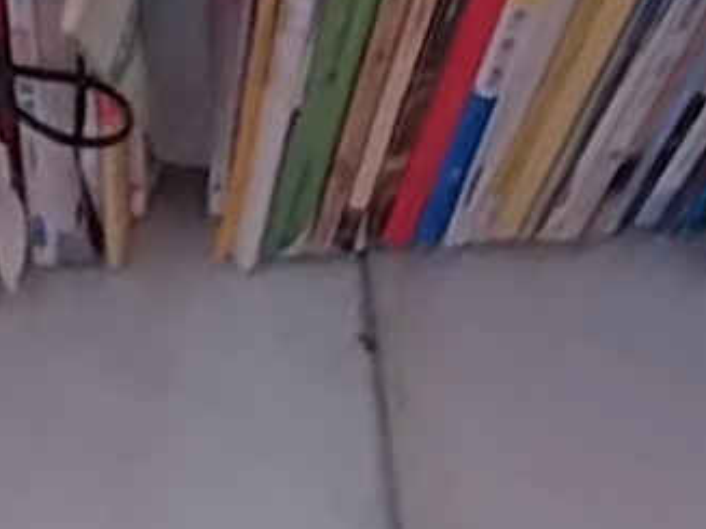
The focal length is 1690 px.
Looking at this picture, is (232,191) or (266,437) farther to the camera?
(232,191)

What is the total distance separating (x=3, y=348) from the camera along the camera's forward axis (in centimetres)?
69.1

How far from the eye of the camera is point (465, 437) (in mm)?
706

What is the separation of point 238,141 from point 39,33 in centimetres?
11.1

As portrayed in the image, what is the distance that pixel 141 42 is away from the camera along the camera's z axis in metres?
0.704

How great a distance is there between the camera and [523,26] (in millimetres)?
703

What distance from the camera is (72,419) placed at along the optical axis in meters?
0.670

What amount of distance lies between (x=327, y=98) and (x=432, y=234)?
3.93 inches

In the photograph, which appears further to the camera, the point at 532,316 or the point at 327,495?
the point at 532,316

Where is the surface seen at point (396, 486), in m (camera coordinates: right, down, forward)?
(0.017, 0.089, 0.686)

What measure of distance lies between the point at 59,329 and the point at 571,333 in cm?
21.8

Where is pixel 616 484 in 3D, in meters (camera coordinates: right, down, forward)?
(0.105, 0.089, 0.701)

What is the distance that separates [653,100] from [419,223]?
0.111 metres

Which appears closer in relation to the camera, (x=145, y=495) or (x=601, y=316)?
(x=145, y=495)

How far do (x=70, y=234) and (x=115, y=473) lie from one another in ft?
0.442

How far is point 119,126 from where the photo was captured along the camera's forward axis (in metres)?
0.669

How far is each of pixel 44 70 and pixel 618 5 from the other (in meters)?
0.233

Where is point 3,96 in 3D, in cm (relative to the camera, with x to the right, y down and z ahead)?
(-14.3, -6.9, 68.3)

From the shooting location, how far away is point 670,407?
2.357 feet

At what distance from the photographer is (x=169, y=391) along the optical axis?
0.689 m

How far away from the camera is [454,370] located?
722 millimetres
